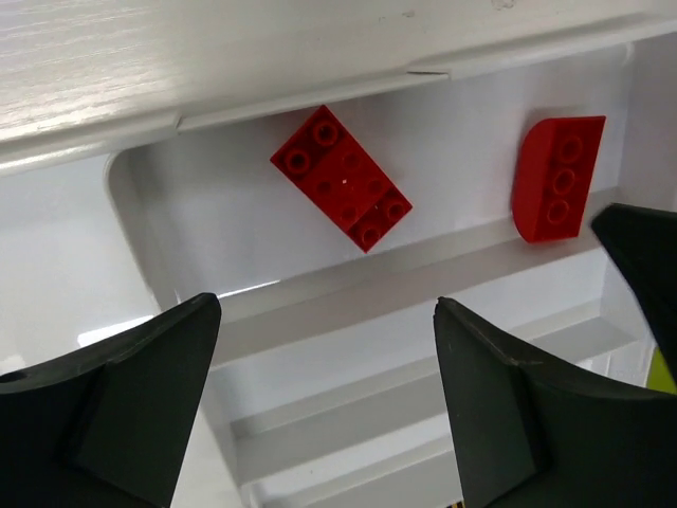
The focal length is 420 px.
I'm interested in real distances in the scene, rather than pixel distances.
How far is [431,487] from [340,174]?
0.761 feet

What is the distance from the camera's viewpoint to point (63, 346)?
0.646ft

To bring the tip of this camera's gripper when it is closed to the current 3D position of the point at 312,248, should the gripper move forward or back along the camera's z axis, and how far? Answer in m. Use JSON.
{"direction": "forward", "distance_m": 0.061}

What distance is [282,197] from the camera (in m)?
0.196

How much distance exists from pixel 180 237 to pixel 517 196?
0.573 ft

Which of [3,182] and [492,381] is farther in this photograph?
[3,182]

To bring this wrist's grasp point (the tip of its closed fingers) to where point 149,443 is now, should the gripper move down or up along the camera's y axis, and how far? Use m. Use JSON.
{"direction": "down", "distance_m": 0.027}

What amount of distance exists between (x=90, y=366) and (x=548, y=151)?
0.673 ft

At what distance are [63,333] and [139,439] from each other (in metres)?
0.133

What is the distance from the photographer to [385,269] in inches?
8.94

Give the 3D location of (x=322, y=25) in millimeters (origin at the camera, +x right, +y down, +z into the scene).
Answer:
(-7, -98, 174)

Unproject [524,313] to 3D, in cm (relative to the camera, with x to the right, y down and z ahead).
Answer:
(12.1, 3.6, 27.0)

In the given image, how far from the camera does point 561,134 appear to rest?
200mm

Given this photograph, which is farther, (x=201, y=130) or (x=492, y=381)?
(x=201, y=130)

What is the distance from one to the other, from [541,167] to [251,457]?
22.1cm

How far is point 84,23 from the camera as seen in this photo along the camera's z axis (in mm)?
152

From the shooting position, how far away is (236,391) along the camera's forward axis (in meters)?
0.233

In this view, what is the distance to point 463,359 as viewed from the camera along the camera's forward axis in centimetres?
11.1

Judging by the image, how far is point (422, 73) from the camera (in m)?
0.183

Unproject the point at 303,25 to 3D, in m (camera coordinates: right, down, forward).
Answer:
(-0.015, -0.097, 0.172)

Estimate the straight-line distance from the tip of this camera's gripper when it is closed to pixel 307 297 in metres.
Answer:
0.072

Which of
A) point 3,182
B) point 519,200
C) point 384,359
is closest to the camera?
point 3,182

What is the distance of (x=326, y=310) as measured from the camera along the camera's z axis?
21.4 centimetres

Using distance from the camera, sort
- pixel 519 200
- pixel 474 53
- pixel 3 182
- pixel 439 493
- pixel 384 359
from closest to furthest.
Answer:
pixel 3 182, pixel 474 53, pixel 519 200, pixel 384 359, pixel 439 493

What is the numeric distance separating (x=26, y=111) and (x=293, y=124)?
0.103 meters

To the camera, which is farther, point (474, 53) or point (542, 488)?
point (474, 53)

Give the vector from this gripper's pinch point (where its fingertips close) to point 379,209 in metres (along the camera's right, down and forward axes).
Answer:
(0.025, -0.039, 0.042)
